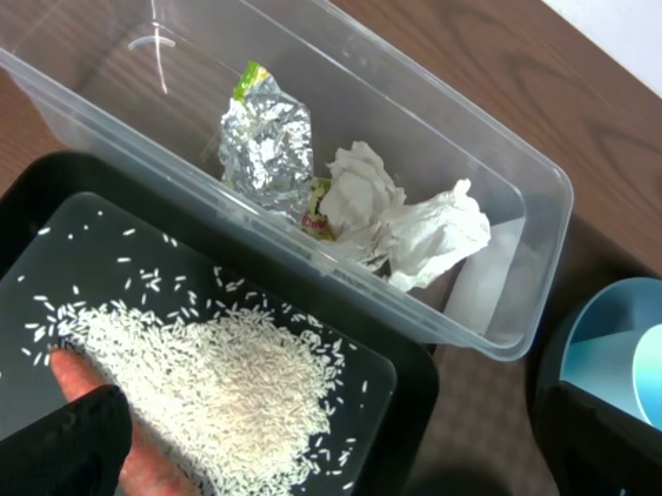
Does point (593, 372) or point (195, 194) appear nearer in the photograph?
point (195, 194)

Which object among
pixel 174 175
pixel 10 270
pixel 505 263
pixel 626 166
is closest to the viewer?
pixel 174 175

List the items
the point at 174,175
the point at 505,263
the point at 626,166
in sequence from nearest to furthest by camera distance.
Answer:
the point at 174,175 < the point at 505,263 < the point at 626,166

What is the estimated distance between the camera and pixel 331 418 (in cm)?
29.3

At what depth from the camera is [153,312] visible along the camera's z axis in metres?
0.271

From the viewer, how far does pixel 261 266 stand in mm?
289

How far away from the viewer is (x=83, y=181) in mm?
268

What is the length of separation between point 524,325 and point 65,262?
267 millimetres

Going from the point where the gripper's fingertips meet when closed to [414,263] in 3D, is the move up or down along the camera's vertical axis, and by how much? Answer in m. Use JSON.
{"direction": "up", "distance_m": 0.024}

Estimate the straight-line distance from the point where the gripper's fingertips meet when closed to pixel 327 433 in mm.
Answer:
213

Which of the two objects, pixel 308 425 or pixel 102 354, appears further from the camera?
pixel 308 425

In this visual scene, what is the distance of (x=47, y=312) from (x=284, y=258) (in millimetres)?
138

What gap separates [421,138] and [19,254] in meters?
0.256

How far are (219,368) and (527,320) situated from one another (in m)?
0.183

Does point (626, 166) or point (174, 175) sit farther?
point (626, 166)

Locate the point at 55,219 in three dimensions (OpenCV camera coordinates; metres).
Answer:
(-0.164, -0.017, 0.265)

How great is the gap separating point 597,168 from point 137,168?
41.4cm

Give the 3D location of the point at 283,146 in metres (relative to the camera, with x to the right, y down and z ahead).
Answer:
(-0.031, -0.065, 0.288)

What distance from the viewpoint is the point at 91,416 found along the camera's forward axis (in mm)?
81

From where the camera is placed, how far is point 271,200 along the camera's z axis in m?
0.293

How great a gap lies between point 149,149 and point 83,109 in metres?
0.033

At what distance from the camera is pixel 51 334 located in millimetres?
251

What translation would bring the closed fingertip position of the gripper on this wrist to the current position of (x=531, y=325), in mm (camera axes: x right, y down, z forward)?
(112, 9, 151)

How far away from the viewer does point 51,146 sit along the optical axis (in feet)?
0.913

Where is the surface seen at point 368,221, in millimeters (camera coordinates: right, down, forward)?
(25, -18, 297)

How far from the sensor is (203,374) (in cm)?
27.1

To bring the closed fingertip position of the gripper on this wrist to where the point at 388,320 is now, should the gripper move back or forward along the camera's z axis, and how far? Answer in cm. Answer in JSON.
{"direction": "forward", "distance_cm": 18.7}
